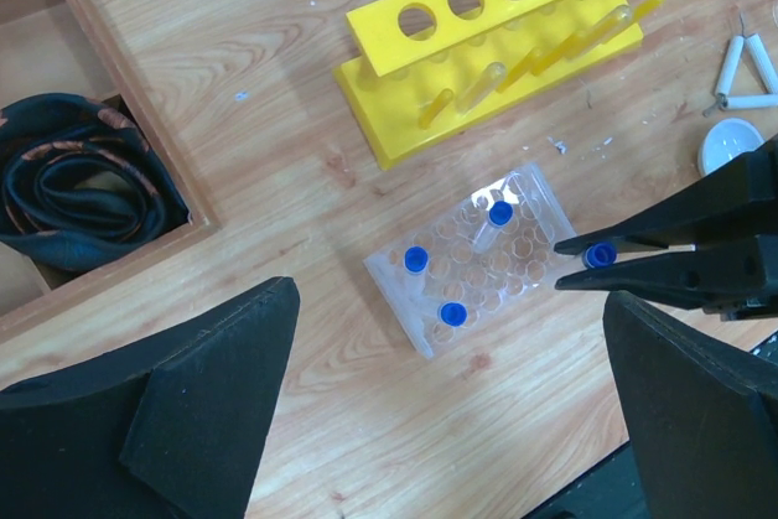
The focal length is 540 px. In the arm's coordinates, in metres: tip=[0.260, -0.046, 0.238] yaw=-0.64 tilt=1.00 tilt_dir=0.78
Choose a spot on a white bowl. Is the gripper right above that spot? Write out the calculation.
White bowl: at (735, 138)
Where the gripper would land: (376, 286)
Gap right in the image: about 0.283 m
Gap up in the image: about 0.124 m
Image right, in the arm's axes = (cos(yaw), sin(yaw)) = (cos(-0.64), sin(-0.64)) = (0.802, -0.597)
Image up, in the arm's axes = (-sin(yaw), cos(yaw)) = (0.597, 0.802)
Move = gap right * image right + gap up * image up = 0.283 * (0.802, -0.597) + 0.124 * (0.597, 0.802) = (0.301, -0.070) m
Goal = tip + move = (0.260, -0.046) + (0.301, -0.070) = (0.561, -0.116) m
Distance to move = sqrt(0.301^2 + (-0.070)^2) = 0.309 m
Lined up (within 0.02 m)? 0.309 >= 0.02, so no
